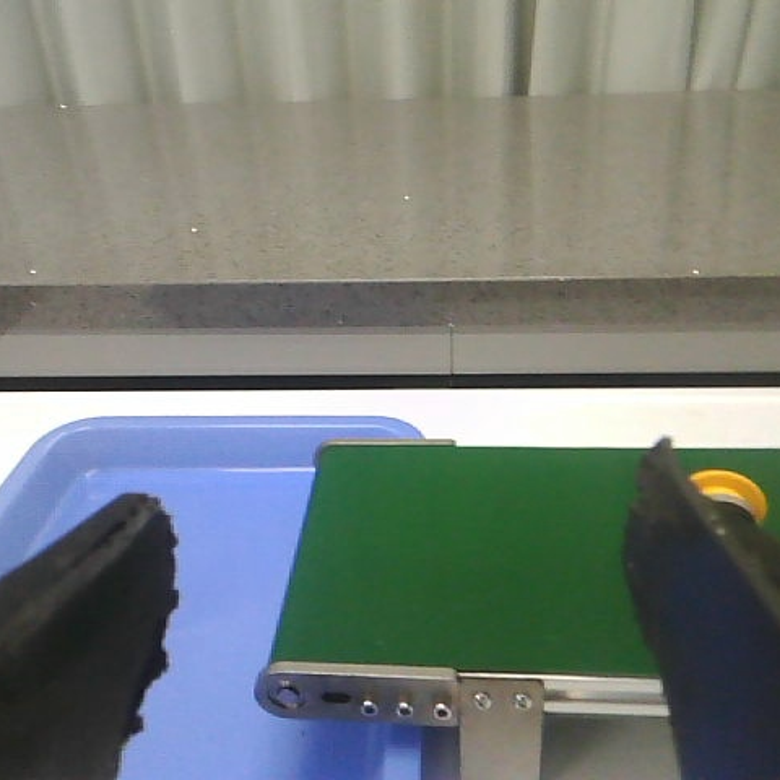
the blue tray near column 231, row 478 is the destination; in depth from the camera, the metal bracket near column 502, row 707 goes farther
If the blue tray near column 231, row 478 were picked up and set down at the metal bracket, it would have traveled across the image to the right.
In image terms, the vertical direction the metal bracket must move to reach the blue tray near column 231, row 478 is up.
